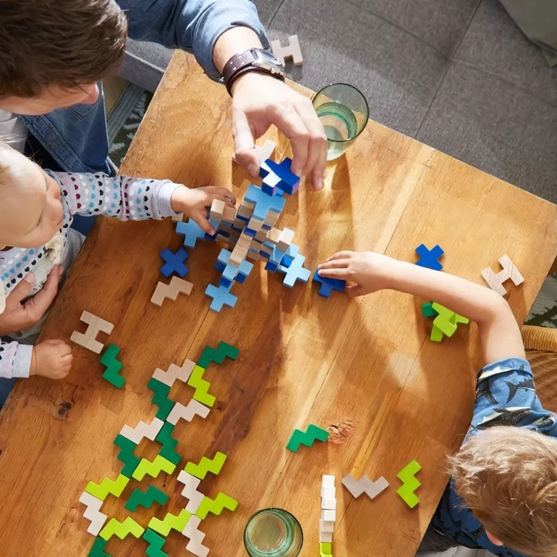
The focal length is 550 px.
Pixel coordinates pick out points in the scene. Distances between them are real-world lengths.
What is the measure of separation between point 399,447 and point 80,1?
86 cm

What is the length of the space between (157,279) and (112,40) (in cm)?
44

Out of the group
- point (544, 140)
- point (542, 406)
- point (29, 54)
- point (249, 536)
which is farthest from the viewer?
point (544, 140)

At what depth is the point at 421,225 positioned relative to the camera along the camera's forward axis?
1.08 m

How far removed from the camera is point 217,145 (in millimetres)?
1081

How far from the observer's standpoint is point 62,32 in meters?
0.67

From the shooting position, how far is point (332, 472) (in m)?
1.00

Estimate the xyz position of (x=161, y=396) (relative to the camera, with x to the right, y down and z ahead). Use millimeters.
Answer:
(-214, 215, 1011)

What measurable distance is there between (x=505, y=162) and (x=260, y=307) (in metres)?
0.91

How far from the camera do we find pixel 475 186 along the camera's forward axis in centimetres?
109

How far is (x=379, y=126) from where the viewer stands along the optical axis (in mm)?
1104

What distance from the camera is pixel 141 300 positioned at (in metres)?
1.04

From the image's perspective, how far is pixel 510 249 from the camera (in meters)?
1.08

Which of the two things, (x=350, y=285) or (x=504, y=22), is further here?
(x=504, y=22)

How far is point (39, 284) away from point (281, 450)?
0.56 meters

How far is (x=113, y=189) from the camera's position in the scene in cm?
102

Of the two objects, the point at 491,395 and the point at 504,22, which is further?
the point at 504,22

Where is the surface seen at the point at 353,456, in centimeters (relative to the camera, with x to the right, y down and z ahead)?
(14, 32, 101)

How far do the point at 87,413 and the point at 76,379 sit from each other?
0.06 m

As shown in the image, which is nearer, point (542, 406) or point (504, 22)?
point (542, 406)

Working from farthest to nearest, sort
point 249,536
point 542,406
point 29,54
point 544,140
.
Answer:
point 544,140, point 542,406, point 249,536, point 29,54

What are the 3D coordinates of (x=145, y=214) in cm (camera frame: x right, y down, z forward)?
(-25, -12, 103)

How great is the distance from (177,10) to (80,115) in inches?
10.6
